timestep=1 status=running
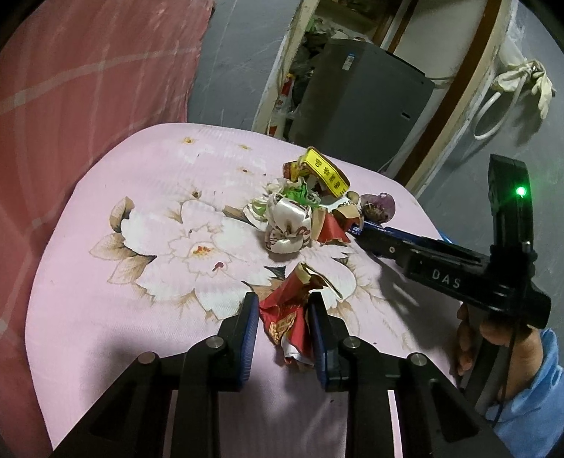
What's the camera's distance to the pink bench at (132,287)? About 10.3 centimeters.
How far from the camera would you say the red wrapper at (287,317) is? Approximately 10.6 centimeters.
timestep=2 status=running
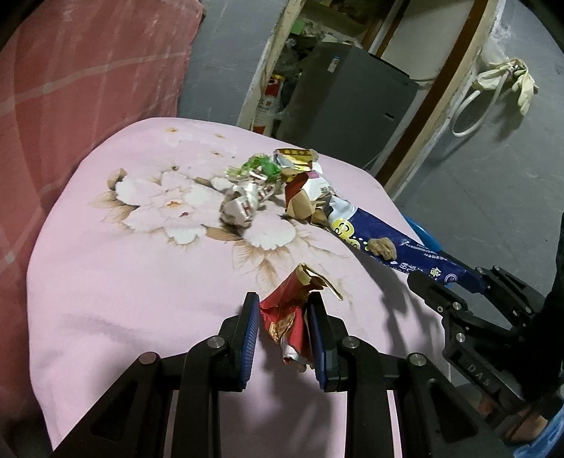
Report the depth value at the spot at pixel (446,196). I'd say 78.5 centimeters.
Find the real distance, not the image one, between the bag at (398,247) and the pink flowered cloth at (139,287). That's roughly 19.9 centimeters.
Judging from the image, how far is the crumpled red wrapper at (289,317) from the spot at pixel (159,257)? Just about 9.5 centimeters.
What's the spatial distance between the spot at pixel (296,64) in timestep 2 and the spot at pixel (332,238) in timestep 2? That's roughly 163.0 centimeters.
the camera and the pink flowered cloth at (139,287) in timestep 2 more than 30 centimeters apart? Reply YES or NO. NO
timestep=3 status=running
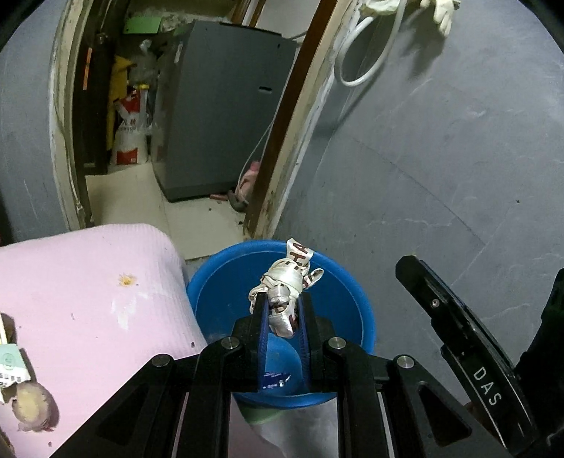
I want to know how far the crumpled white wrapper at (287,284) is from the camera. I'd say 12.1 centimeters.
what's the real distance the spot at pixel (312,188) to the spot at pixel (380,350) I get 66.0 centimeters.
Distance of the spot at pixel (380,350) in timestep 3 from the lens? Looks like 66.3 centimeters.
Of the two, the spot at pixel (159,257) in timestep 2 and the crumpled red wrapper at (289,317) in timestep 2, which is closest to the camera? That's the crumpled red wrapper at (289,317) in timestep 2.
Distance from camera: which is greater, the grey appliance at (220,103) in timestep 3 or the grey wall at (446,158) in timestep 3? Looks like the grey appliance.
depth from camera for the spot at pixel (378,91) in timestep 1 Looks like 88.6 centimeters.
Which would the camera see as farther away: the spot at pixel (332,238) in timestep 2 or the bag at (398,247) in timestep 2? That would be the spot at pixel (332,238) in timestep 2.
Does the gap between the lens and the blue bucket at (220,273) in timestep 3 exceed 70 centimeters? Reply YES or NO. NO
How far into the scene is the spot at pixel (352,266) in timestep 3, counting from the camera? Estimated at 74.8 centimeters.
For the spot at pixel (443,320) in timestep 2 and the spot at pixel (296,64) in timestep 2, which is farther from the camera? Looks like the spot at pixel (296,64) in timestep 2.
